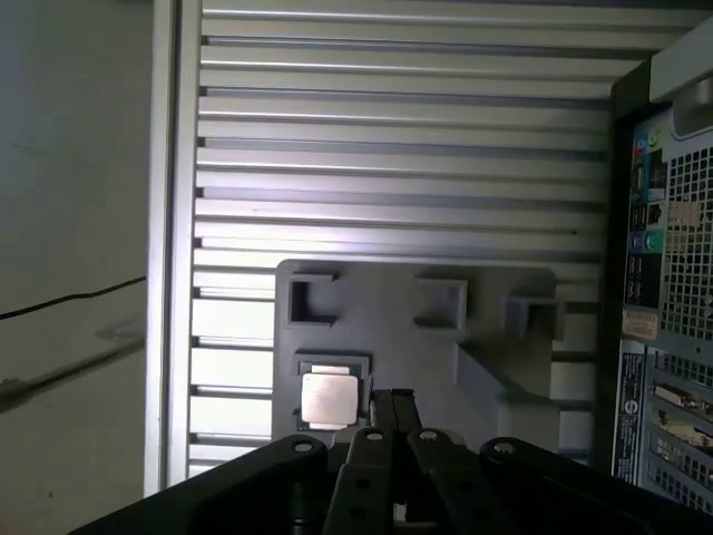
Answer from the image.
With the cpu seen at column 332, row 399 as zero, what's the depth of point column 127, row 197? [inches] Round it. -> 33 in
Let me know the depth of the slatted table seen at column 390, row 146. [inches] Round it. -> 14 in
Is the grey fixture seen at column 412, row 357 out past 30 in from the camera? (Y/N) -> N
The slatted table seen at column 390, row 146 and point column 69, row 29: distance? [inches] Round it. -> 50 in
is the camera less than 90 in away from point column 69, row 29
(Y/N) -> Y
Checking: how far is point column 406, row 46 from my camera right now? [inches] Round it. -> 13 in
Of point column 439, row 149 and point column 94, row 231, which sits deeper in the scene? -> point column 94, row 231
